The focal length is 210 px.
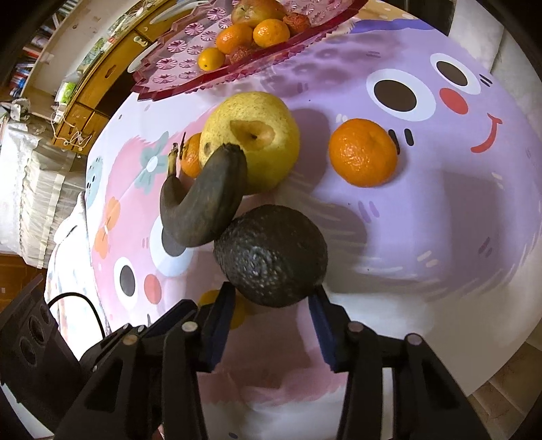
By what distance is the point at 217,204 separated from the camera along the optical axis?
3.77 inches

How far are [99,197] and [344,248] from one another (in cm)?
37.6

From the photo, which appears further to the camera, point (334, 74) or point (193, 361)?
point (334, 74)

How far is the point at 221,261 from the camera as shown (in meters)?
0.113

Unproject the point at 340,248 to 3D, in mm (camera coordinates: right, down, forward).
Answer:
(47, 11, 135)

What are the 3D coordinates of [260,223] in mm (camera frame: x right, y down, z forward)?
(-5, -4, 98)

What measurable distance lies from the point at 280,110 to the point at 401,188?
96 millimetres

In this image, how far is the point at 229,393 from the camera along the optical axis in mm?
154

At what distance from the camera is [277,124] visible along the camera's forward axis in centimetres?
10.8

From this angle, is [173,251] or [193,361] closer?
[193,361]

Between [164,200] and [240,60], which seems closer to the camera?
[240,60]

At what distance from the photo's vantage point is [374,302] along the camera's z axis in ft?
0.405

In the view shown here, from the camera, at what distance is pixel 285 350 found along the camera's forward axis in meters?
0.141

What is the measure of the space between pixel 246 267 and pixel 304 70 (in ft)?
0.623

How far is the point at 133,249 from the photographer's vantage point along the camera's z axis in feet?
0.691

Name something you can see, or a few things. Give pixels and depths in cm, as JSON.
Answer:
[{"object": "sideways-lying avocado", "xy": [271, 254], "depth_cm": 9.3}]

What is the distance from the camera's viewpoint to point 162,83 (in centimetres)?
16.0

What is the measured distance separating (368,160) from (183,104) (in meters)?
0.229
